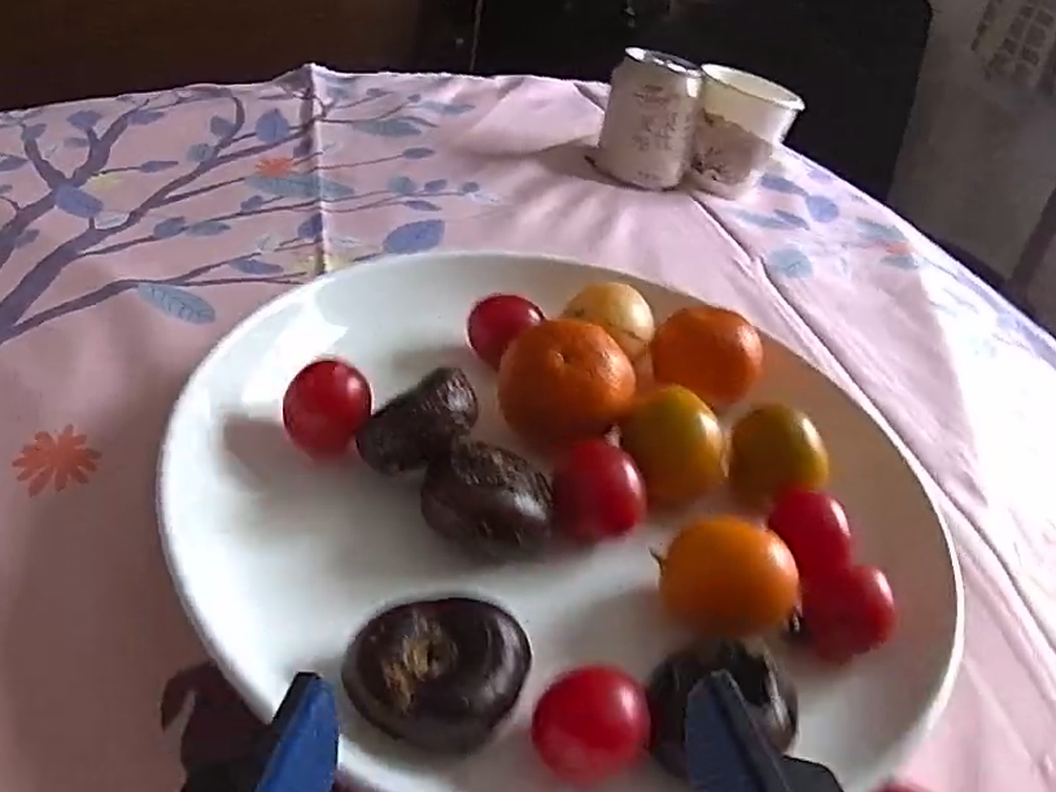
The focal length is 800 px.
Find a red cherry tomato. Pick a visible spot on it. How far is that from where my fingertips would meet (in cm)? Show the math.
Where the fingertips would meet: pixel (509, 704), depth ~ 13.1 cm
Red cherry tomato: pixel (330, 399), depth ~ 24.6 cm
Ahead = object depth - fingertip depth = 24.6 - 13.1 = 11.5 cm
Right of the fingertips ~ -5.6 cm
Down from the fingertips ~ -6.5 cm
Straight-line distance = sqrt(ahead**2 + right**2 + down**2) = sqrt(11.5**2 + (-5.6)**2 + (-6.5)**2) = 14.3 cm
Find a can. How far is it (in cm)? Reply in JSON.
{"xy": [648, 129], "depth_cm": 49.0}
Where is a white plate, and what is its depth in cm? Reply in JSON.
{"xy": [287, 551], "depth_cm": 22.8}
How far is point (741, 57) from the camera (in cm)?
120.7
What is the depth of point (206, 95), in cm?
51.8
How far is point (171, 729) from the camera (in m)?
0.190
